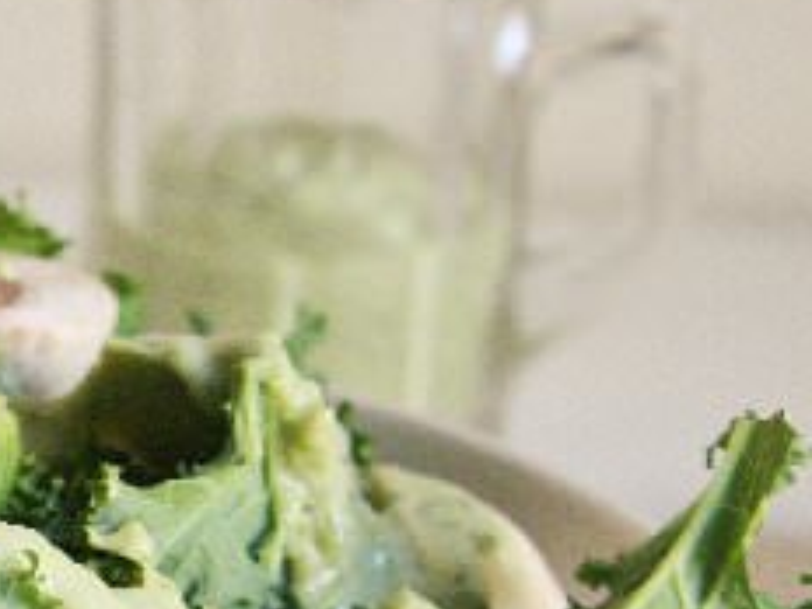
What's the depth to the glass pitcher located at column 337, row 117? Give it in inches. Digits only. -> 31.0
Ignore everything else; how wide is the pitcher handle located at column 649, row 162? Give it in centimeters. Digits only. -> 2.7
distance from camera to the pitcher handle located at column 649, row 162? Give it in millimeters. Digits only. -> 806
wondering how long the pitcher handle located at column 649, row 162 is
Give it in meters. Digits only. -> 0.060
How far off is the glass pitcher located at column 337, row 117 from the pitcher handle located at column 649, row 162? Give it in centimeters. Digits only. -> 5.9
